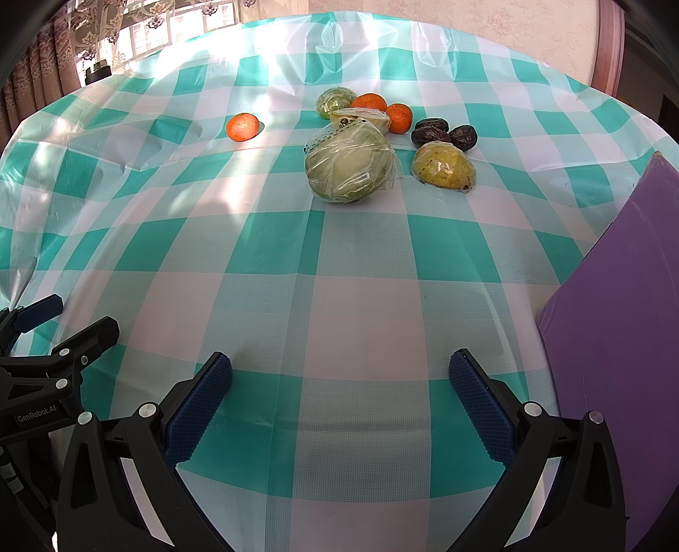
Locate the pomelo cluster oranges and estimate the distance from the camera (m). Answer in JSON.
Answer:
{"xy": [369, 103], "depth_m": 0.254}

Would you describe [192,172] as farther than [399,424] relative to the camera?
Yes

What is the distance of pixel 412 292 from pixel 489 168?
0.20 meters

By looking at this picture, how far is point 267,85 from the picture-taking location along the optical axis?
0.975 ft

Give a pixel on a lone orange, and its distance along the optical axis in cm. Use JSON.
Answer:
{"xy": [242, 126], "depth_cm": 24.6}

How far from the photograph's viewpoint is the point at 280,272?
0.479 feet

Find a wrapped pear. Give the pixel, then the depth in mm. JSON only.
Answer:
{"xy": [443, 170], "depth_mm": 187}

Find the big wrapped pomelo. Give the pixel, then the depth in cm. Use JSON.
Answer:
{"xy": [350, 164], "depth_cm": 15.3}

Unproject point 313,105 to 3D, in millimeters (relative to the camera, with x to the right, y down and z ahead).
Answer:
(-39, -249, 307)

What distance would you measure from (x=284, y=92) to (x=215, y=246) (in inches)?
11.45

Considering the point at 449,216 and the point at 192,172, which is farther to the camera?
the point at 192,172

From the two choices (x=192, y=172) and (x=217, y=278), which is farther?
(x=192, y=172)

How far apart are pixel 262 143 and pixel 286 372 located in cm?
25.2

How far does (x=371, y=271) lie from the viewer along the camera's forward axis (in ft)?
0.48

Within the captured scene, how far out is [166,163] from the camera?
25.4 cm

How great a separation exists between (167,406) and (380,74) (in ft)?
1.37

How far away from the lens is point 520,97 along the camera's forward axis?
238 mm

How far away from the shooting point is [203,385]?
8.3cm

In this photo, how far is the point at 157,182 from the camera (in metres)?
0.23

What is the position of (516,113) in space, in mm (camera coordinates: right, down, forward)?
(239, -230, 241)

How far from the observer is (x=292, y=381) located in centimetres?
11.0
